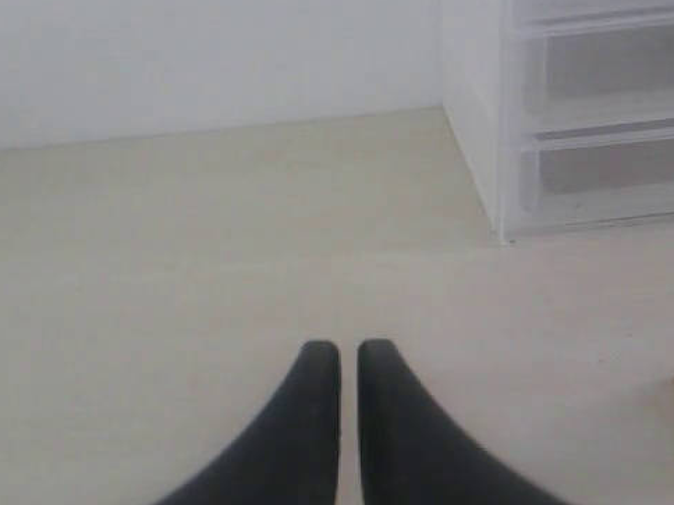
closest between the bare table near column 117, row 276 and the spot at column 81, row 52 ... The bare table near column 117, row 276.
distance from the bare table near column 117, row 276 to the spot at column 506, row 454 ... 29.4cm.
lens-to-spot at column 506, row 454 distance ... 32.9cm.
camera range to the spot at column 63, row 278 ... 49.1cm.
the spot at column 398, row 418 camera distance ... 8.8cm.
Distance (the spot at column 398, row 418, the spot at column 160, row 369) ... 33.6cm.
front-most of the spot at column 160, row 369, the spot at column 50, row 241 ... The spot at column 160, row 369.
camera depth of the spot at column 96, row 91 ... 65.4cm.
